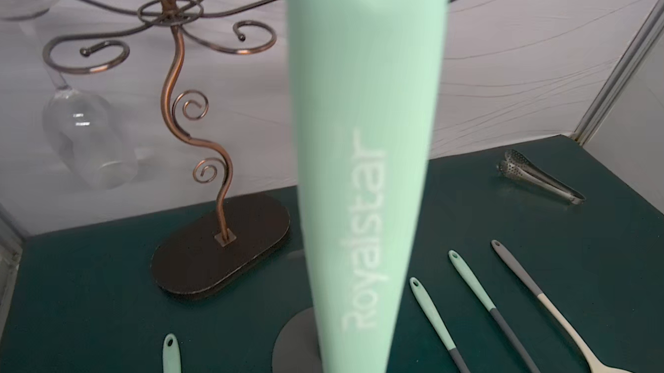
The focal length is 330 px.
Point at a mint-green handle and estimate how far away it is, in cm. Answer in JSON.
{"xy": [458, 261], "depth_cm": 55.1}
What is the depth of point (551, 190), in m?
0.684
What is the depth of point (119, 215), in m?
0.552
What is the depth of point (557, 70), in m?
0.693
